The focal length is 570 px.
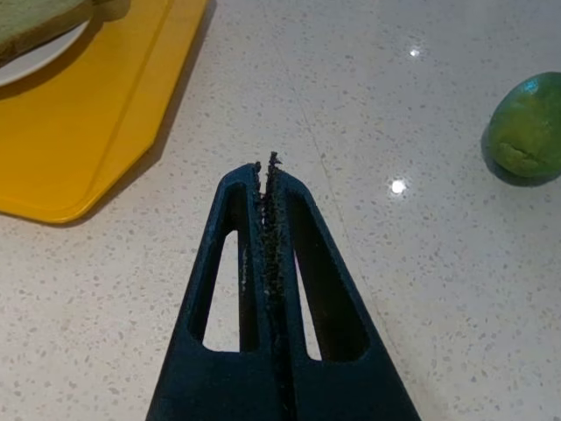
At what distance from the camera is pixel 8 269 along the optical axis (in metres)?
0.346

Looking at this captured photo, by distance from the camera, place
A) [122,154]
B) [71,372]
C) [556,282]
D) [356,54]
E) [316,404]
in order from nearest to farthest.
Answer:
[316,404], [71,372], [122,154], [556,282], [356,54]

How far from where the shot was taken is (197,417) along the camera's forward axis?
7.2cm

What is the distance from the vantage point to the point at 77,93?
1.378 feet

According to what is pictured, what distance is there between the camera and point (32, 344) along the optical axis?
12.83 inches

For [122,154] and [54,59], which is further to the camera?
[54,59]

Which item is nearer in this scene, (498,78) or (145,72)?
(145,72)

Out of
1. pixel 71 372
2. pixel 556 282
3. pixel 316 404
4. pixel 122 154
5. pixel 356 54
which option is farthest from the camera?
pixel 356 54

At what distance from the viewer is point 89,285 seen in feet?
1.146

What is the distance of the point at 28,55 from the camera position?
416 millimetres

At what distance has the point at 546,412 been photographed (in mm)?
358

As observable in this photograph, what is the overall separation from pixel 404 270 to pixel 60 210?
235 mm

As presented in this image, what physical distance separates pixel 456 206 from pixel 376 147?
0.071m

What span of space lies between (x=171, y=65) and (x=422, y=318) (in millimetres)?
249

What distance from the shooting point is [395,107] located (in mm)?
458

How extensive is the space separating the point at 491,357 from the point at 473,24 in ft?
0.971

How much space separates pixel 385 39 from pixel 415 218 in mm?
172

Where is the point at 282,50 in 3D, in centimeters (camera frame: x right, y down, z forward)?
(-0.1, -13.3, 47.1)

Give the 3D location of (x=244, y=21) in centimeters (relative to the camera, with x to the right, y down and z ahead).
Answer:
(-3.3, -16.2, 48.0)

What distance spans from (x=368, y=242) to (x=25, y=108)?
0.893ft

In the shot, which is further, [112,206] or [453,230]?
[453,230]

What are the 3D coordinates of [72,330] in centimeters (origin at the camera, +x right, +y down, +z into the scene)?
(-13.0, 7.5, 33.4)

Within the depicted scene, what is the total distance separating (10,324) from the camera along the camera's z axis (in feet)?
1.080
